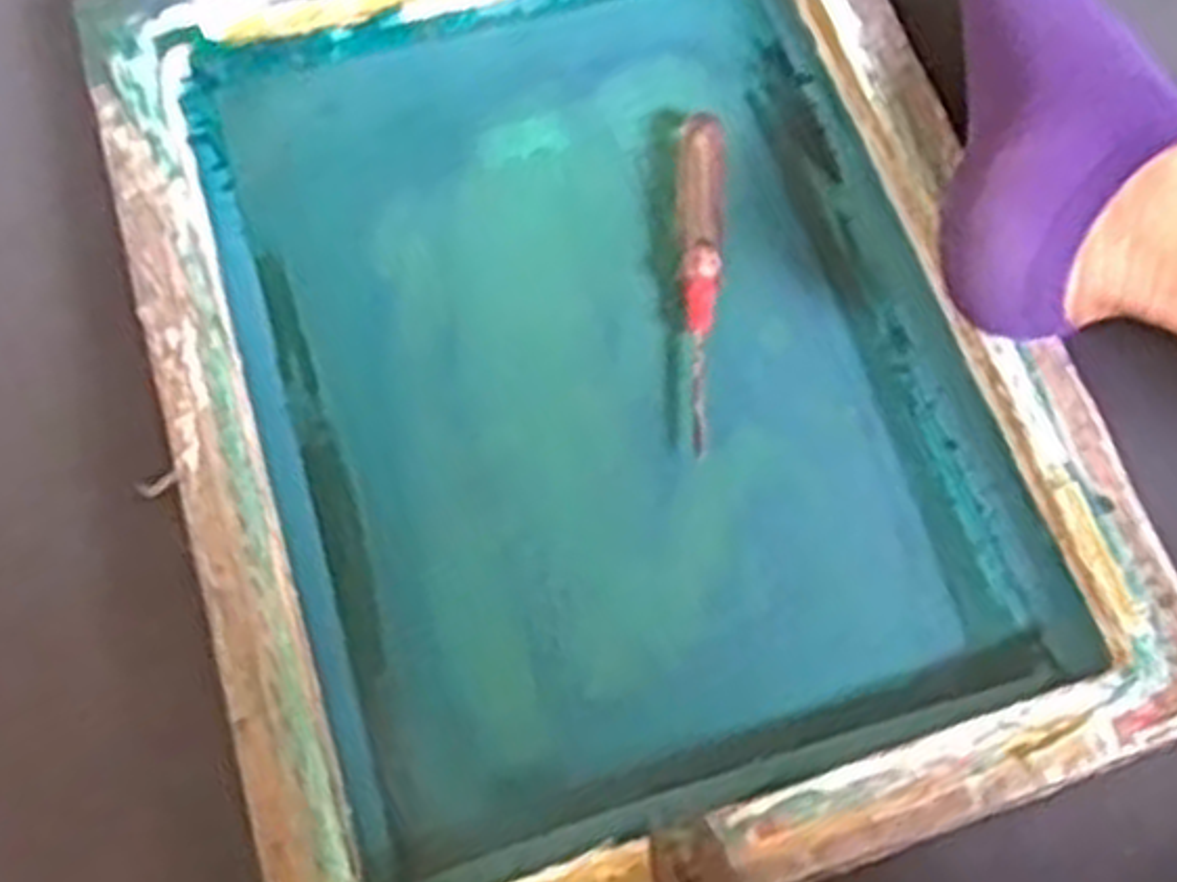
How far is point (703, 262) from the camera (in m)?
0.675
